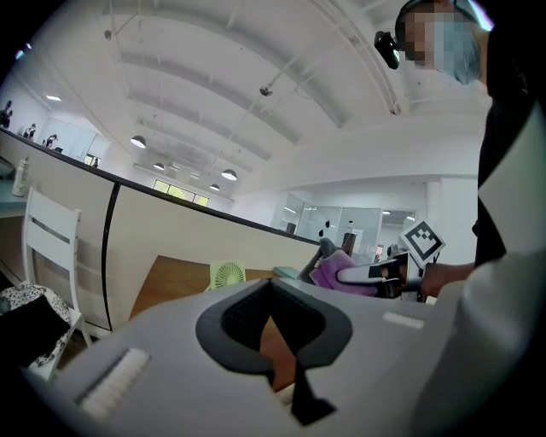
- Give a pixel on the fan, and its distance along the optical axis in meters.
= [226, 275], 0.34 m
- Depth to the spot at pixel [384, 205], please. I need it in meters. Number only.
= 3.02
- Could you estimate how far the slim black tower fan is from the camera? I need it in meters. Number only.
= no slim black tower fan in this image
